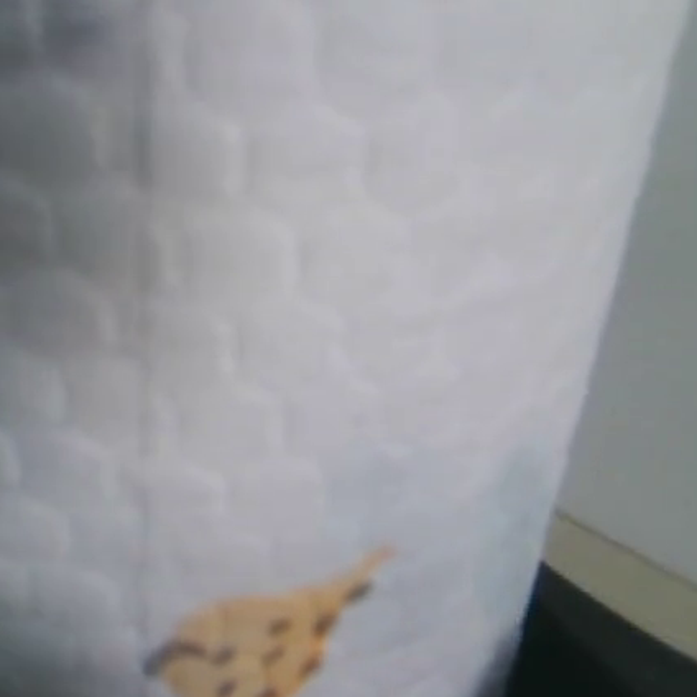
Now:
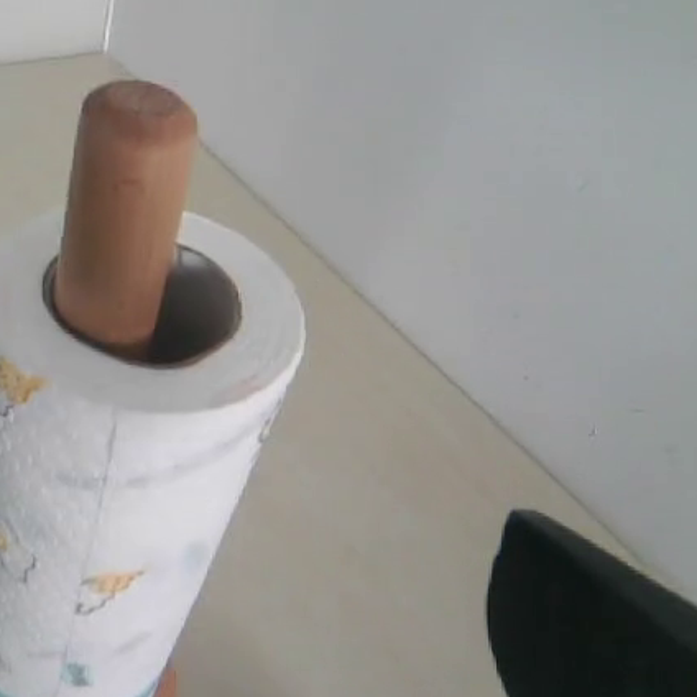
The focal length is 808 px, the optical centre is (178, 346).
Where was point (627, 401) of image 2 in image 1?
out of view
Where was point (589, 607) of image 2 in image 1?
on the gripper
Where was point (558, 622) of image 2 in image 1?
on the gripper
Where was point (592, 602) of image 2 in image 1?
on the gripper
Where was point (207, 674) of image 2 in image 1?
out of view
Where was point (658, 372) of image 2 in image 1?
out of view
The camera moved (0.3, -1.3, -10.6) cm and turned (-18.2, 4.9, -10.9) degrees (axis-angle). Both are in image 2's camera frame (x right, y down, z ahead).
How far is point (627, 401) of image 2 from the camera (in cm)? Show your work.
In image 1: out of view, so can't triangulate
Estimated depth ≈ 47.8 cm
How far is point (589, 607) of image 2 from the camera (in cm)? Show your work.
In image 1: it moves with the camera, so can't triangulate
Estimated depth ≈ 9.8 cm
